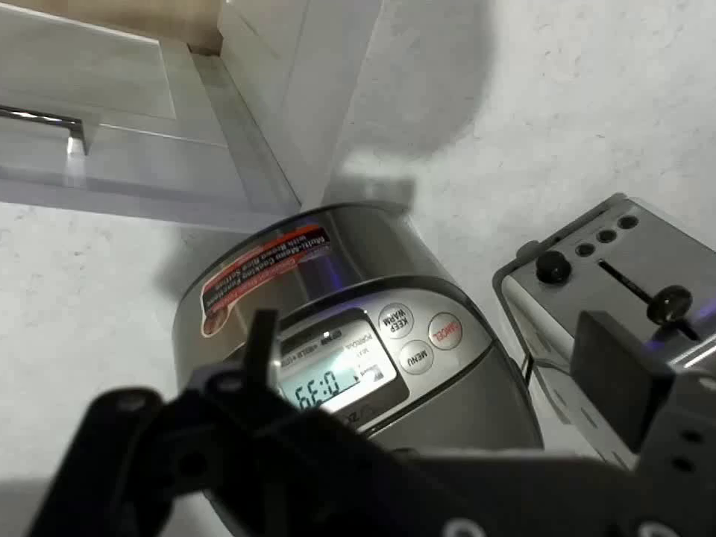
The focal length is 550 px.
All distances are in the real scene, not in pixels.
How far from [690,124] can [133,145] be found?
0.525 meters

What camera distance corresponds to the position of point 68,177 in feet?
1.384

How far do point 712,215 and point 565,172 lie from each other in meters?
0.220

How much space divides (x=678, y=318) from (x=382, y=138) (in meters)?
0.256

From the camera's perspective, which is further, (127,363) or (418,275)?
(127,363)

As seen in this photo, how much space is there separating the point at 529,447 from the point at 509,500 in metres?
0.321

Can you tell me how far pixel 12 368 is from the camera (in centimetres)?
42.8

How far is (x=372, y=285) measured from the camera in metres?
0.323

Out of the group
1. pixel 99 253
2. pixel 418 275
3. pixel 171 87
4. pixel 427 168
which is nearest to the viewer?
pixel 418 275

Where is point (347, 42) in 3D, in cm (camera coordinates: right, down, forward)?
(-0.9, -17.5, 42.4)

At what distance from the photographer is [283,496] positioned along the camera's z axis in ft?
0.318

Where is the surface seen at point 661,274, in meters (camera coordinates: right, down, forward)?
(0.244, 0.005, 0.459)

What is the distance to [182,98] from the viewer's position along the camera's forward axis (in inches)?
28.35

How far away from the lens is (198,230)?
41.7 centimetres

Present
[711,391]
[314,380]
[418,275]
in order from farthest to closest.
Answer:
[418,275] → [314,380] → [711,391]

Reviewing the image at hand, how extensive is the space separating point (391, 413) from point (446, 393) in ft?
0.115

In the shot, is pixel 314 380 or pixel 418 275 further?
pixel 418 275

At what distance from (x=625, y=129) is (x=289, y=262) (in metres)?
0.342

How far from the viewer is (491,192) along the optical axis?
1.623 ft

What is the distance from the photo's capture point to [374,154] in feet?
1.426

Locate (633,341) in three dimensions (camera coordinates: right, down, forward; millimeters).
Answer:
(68, 18, 141)

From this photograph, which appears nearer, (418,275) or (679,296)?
(418,275)

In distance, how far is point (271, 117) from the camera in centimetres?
63.6
